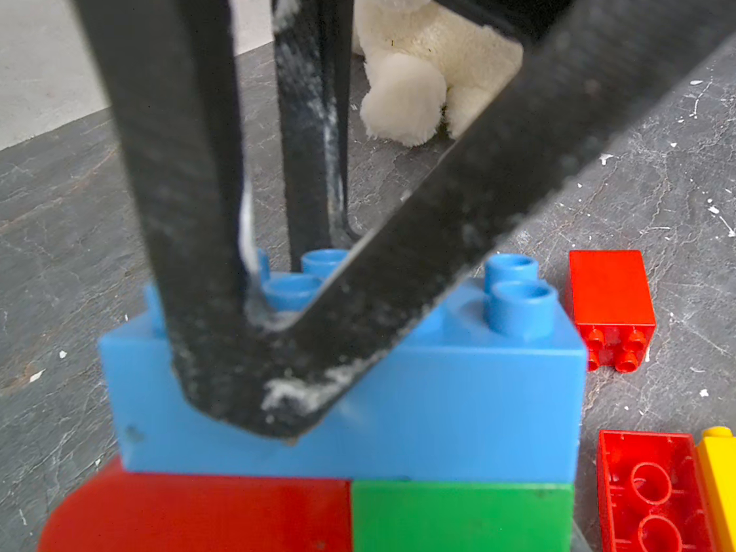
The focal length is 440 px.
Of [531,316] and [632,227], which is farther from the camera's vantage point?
[632,227]

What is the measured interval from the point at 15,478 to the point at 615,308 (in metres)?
0.275

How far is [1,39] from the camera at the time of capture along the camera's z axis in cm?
44.7

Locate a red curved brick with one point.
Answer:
[193,535]

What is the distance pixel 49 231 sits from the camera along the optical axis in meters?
0.358

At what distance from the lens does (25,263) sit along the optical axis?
34.1cm

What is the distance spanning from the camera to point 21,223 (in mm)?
373

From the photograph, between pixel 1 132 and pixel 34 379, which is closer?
pixel 34 379

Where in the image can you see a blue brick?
(444,413)

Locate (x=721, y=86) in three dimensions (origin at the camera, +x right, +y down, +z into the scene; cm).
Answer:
(26.1, -13.2, 28.1)

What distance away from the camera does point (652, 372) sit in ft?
0.568

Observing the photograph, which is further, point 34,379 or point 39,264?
point 39,264

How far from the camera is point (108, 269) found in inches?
12.41

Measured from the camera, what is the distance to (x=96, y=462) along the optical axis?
228 millimetres

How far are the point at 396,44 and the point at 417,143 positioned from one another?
67mm

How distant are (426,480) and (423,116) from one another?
249mm

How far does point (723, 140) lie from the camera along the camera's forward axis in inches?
9.74

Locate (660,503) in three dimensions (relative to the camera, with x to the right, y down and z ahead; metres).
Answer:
(0.096, 0.070, 0.127)

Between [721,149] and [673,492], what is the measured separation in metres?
0.220
